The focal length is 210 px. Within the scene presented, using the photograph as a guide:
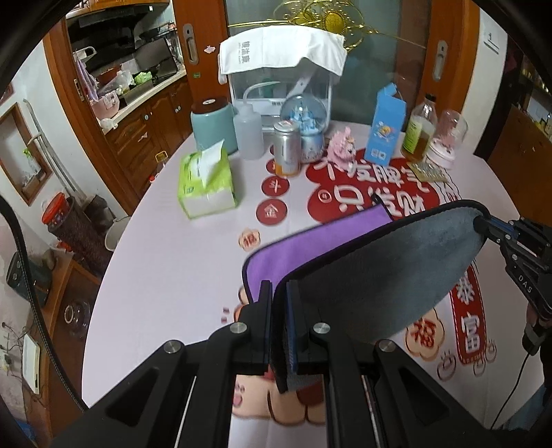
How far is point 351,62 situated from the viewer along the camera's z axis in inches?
17.95

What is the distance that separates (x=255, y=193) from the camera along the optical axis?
41.4 centimetres

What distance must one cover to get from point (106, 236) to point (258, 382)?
4.765 ft

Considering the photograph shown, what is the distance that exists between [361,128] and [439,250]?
1.750ft

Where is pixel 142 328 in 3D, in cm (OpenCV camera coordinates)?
(-21.1, 15.1, 26.5)

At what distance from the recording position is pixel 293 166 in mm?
408

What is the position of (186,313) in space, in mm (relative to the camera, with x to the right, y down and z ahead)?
(-131, 119, 282)

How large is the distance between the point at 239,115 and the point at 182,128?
1621 mm

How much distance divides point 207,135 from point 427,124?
53.9cm

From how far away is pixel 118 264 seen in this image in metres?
0.33

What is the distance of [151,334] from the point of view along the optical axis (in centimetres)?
26.1

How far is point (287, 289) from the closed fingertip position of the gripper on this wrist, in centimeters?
1.9

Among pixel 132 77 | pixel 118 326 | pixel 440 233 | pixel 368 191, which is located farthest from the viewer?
pixel 132 77

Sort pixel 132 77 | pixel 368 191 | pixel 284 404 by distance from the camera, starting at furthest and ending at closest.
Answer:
pixel 132 77
pixel 368 191
pixel 284 404

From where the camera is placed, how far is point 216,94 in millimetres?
589

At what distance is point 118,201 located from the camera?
42.15 inches

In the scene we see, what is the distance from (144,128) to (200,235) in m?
1.34

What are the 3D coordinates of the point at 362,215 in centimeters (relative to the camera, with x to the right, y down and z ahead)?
(16.1, -3.3, 36.4)

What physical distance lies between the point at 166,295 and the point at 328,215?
0.31m

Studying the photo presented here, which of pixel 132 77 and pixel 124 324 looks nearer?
pixel 124 324

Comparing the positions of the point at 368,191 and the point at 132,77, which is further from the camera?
the point at 132,77

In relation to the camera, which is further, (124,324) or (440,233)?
(124,324)

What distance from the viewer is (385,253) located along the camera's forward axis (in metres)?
0.16

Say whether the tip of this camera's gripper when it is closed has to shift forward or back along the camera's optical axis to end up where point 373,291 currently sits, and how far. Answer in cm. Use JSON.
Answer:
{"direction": "forward", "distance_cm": 3.8}

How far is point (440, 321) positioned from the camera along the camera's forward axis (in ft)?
0.80

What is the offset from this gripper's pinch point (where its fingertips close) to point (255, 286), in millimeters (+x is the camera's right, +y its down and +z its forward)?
(-28, 42, 169)

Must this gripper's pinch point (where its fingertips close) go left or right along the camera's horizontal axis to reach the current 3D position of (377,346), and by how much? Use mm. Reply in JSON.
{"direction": "right", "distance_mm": 40}
